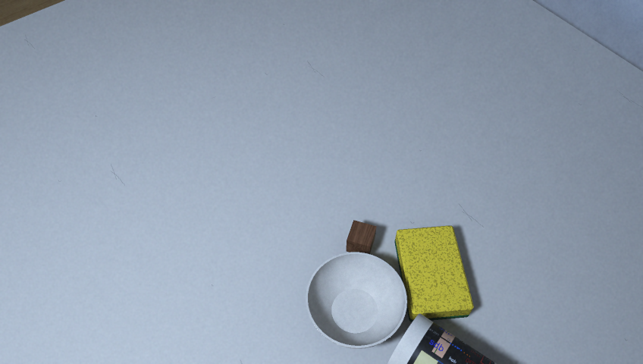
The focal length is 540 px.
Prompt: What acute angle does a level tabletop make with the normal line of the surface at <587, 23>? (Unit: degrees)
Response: 0

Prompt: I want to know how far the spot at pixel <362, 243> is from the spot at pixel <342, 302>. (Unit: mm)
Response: 65

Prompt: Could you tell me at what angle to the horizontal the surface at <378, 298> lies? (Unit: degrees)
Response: 40

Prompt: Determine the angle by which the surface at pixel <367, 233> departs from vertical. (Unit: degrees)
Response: 90

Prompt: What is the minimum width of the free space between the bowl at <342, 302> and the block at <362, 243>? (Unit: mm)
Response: 17

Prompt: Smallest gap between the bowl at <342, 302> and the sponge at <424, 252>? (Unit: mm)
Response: 8

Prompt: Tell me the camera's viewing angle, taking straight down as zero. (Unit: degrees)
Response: 34

